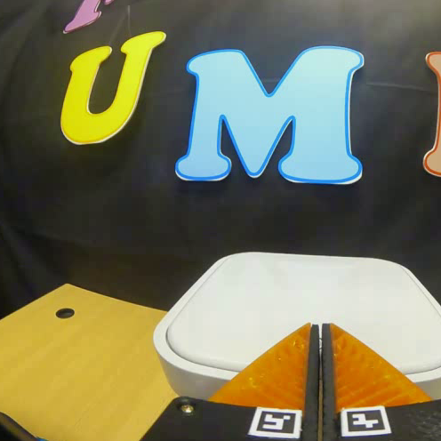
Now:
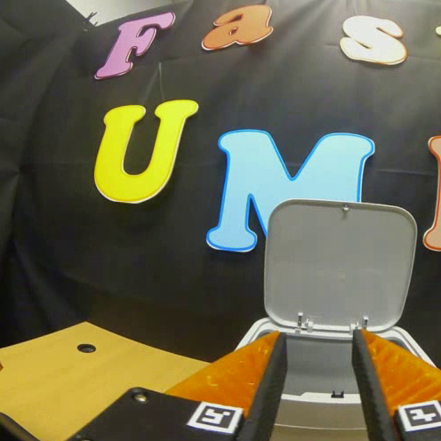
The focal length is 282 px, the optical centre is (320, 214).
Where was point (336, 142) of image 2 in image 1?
[319, 55]
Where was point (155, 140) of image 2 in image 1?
[120, 75]
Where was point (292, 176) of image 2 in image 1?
[269, 92]
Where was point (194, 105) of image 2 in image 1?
[161, 35]
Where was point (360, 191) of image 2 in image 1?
[348, 105]
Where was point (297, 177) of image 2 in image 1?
[275, 92]
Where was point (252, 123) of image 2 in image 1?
[225, 44]
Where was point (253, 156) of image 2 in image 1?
[225, 75]
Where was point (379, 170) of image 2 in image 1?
[369, 83]
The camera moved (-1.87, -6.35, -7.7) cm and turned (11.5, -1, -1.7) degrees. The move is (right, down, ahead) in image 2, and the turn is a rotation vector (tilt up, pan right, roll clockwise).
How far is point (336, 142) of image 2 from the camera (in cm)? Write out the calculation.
In image 1: (319, 55)
Lens distortion: too large to triangulate
Estimated depth ~ 58.2 cm
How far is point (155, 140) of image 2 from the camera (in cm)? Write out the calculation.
In image 1: (120, 75)
Lens distortion: too large to triangulate
Estimated depth ~ 58.1 cm
